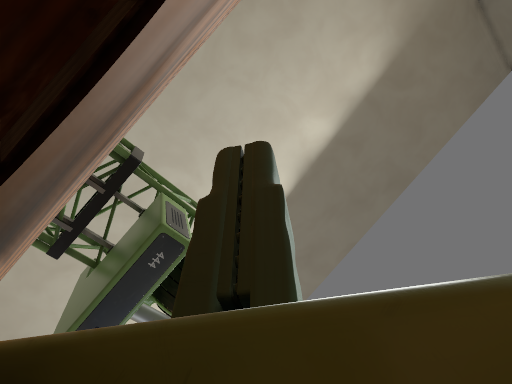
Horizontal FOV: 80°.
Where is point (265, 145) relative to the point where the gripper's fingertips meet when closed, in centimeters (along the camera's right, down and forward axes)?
(0.7, 0.4, -2.7)

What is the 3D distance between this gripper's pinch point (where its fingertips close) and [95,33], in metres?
0.132

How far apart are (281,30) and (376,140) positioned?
53.47 inches

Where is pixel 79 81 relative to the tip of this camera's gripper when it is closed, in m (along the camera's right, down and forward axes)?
(-0.134, -0.064, 0.092)

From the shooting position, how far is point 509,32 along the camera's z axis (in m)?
2.878

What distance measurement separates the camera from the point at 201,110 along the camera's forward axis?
95.54 inches

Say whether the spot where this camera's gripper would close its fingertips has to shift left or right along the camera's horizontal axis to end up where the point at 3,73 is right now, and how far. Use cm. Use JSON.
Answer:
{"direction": "left", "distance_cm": 10.4}

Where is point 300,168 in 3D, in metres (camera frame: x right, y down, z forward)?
(0.411, -0.217, 2.819)

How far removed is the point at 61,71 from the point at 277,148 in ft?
8.366

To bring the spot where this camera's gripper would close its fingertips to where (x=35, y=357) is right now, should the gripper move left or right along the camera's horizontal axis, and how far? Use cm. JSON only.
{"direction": "left", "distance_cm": 3.4}

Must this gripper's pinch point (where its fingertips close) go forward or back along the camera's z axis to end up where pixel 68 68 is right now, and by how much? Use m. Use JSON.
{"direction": "forward", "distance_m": 0.050}

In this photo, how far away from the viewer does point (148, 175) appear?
75.4 cm

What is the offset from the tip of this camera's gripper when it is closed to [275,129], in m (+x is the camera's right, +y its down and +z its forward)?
(0.172, -0.520, 2.500)

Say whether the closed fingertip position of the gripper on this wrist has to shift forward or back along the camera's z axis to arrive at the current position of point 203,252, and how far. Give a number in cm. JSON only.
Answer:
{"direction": "back", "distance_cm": 6.6}

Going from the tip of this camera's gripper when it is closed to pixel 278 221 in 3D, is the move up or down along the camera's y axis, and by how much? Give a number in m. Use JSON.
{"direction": "down", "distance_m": 0.030}

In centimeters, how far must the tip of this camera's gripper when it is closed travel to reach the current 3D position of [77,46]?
12.6

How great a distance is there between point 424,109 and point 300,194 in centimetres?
150.9

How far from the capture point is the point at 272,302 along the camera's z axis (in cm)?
6.3

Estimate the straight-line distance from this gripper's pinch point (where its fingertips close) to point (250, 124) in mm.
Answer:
2487

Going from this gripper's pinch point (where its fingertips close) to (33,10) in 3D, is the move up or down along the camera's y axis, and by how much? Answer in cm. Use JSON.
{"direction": "up", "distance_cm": 4.6}
